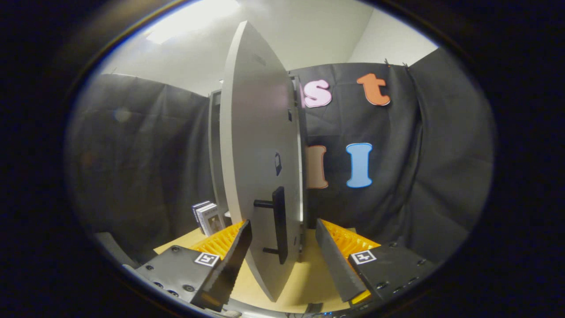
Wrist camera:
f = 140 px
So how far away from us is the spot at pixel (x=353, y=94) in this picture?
Estimated at 64 cm.
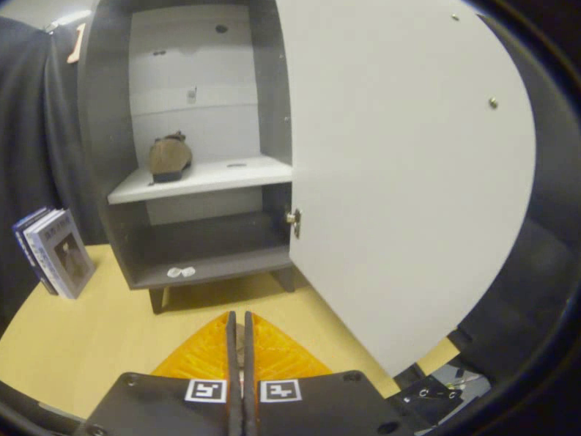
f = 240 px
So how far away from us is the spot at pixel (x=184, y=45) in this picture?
Estimated at 41 cm.
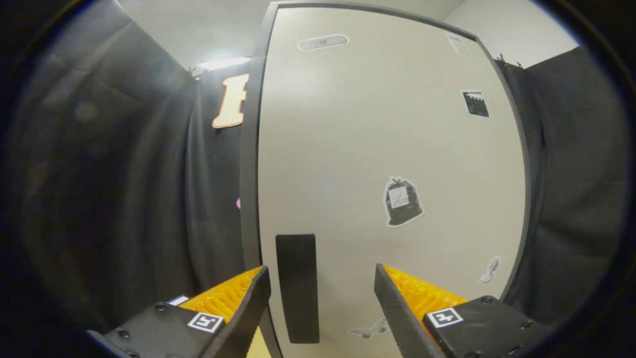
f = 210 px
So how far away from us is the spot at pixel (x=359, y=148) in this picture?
Estimated at 16 cm.
